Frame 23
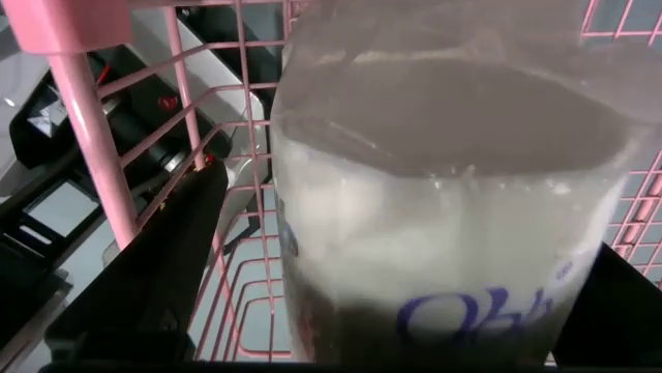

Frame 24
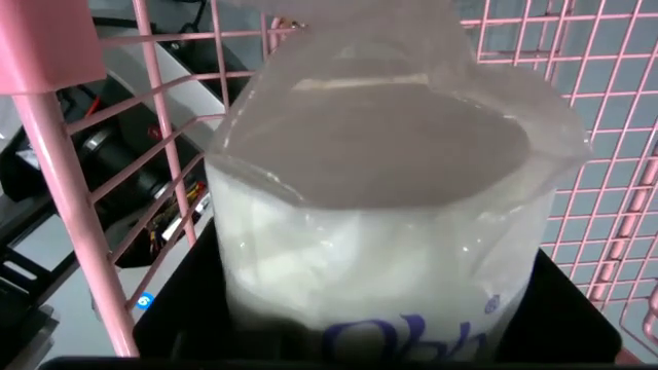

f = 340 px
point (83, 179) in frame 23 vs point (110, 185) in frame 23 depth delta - 0.518 m.
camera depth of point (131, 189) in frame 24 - 0.649 m.
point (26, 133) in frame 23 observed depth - 0.616 m.
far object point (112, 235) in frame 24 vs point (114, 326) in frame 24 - Point (112, 235) in frame 24.
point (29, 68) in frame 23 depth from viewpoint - 0.542 m.
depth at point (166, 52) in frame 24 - 0.527 m.
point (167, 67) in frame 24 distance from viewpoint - 0.539 m.
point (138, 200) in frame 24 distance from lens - 0.650 m.
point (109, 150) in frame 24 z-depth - 0.612 m.
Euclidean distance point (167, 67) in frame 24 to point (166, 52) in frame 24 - 0.022 m.
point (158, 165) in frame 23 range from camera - 0.658 m.
